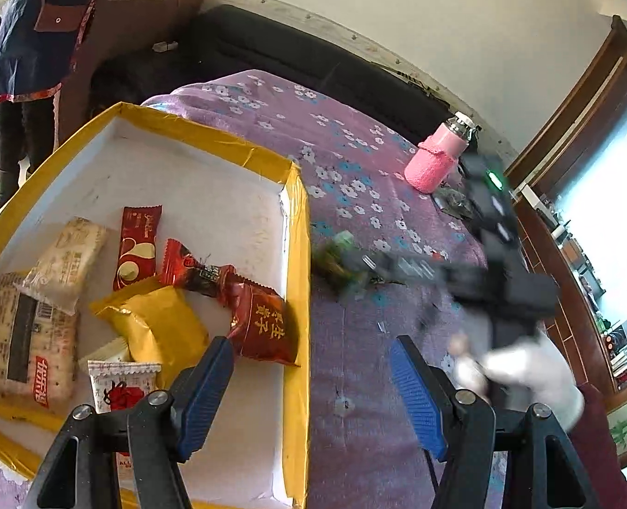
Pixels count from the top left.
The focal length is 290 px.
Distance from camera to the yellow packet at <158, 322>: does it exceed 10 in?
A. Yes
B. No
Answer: B. No
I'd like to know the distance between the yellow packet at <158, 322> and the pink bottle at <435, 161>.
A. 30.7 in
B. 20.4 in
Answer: B. 20.4 in
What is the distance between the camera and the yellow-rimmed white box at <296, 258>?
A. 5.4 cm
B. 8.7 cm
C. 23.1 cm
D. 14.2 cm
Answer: C. 23.1 cm
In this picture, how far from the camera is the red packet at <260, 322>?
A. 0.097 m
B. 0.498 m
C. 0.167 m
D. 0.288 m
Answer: C. 0.167 m
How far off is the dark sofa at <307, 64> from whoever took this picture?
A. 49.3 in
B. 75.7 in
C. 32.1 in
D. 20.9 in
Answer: A. 49.3 in
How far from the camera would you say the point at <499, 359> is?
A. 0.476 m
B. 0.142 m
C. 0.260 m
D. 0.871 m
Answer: B. 0.142 m
